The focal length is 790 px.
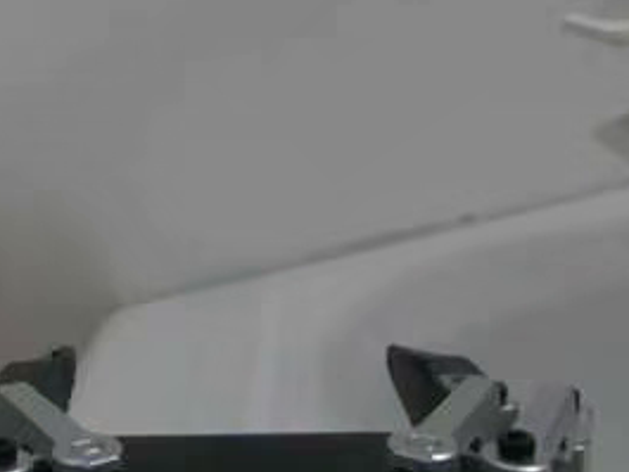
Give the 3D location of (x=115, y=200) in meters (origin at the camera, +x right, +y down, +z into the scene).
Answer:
(-0.184, -0.033, 0.704)

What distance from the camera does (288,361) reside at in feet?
1.80

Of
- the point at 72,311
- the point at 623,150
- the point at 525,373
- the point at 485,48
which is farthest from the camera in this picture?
the point at 72,311

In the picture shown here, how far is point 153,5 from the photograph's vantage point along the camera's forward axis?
0.65m

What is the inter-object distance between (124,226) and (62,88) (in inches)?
5.46

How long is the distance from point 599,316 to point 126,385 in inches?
12.53

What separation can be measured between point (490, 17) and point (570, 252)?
0.671 feet

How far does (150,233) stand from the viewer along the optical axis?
717mm

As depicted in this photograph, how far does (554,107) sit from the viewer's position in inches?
27.35

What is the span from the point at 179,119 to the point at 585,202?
348 millimetres

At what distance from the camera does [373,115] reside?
68.9cm

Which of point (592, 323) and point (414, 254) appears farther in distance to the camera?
point (414, 254)

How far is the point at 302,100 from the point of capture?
2.236 feet

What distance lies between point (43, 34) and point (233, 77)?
0.560 ft

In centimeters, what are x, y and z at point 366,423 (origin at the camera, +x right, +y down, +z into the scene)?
(2.7, 10.4, 45.5)

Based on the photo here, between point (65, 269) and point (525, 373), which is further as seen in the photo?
point (65, 269)

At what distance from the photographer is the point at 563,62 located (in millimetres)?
682

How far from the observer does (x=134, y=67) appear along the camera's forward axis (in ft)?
2.17

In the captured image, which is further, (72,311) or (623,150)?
(72,311)

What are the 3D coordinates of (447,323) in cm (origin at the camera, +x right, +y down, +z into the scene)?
(8.5, 5.7, 54.6)

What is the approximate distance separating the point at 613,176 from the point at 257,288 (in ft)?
1.05

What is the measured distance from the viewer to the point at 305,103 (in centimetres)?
68.2

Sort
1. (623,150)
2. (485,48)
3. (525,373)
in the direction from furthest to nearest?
(485,48), (525,373), (623,150)
